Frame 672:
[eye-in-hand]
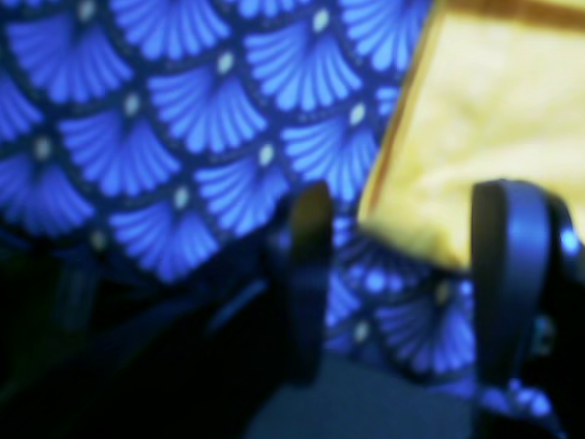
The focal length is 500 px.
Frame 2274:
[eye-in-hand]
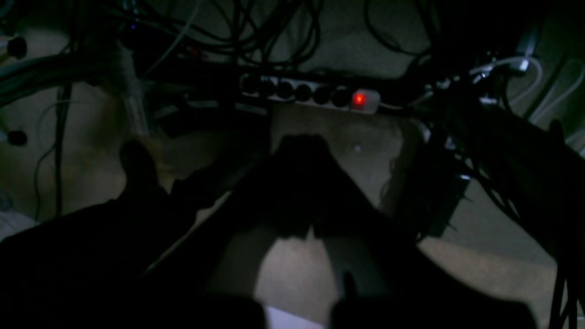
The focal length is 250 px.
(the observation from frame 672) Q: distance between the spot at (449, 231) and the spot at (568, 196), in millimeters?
That's roughly 36 millimetres.
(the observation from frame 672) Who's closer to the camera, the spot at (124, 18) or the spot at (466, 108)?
Going with the spot at (466, 108).
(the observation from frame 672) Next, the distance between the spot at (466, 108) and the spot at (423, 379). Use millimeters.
I'd say 79 millimetres.
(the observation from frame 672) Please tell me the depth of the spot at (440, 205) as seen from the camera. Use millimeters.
Looks like 127 millimetres.
